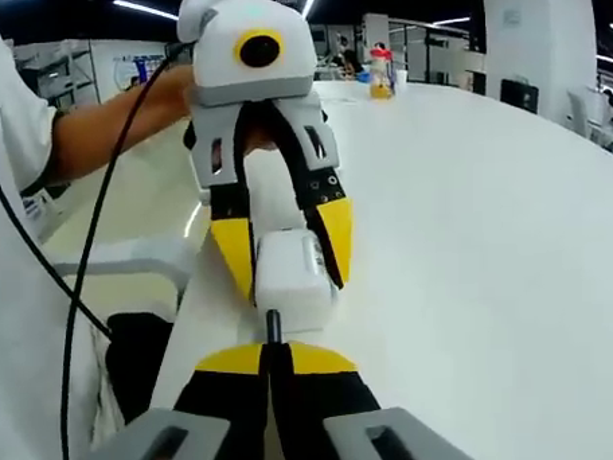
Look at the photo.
width (the adapter):
3.6 cm
length of the adapter:
5.6 cm
the adapter distance from viewpoint:
13.3 cm
